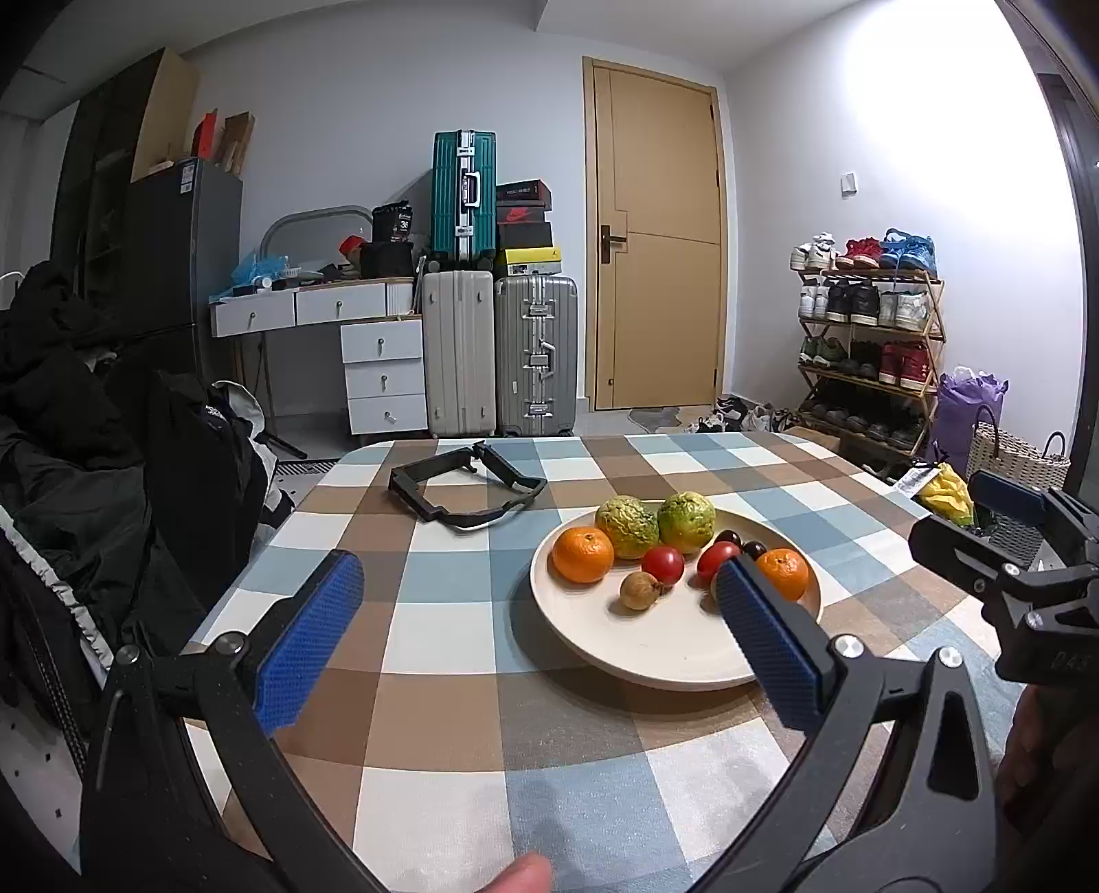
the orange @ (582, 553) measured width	4.0 centimetres
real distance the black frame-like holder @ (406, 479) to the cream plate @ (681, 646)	29.0 centimetres
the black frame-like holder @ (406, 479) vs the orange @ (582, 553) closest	the orange
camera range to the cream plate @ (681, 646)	21.3 centimetres
